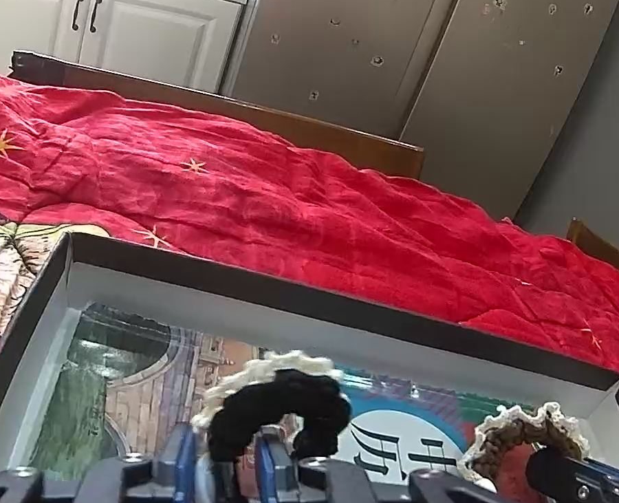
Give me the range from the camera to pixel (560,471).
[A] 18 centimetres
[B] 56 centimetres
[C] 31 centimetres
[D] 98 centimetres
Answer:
A
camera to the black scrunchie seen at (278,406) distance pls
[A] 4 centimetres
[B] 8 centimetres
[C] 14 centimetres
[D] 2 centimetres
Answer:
C
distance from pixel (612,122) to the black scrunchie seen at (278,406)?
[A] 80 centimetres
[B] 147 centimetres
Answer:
B
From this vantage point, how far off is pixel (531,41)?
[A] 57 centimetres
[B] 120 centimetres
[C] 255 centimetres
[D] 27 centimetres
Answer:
B
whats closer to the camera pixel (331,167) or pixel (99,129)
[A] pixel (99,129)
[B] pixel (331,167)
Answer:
A
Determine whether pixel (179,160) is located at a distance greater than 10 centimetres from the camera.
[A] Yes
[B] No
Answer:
A
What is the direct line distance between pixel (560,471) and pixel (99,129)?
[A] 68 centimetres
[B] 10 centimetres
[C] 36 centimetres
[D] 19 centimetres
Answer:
C
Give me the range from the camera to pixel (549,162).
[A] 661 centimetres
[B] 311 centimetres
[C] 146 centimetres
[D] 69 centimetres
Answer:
C
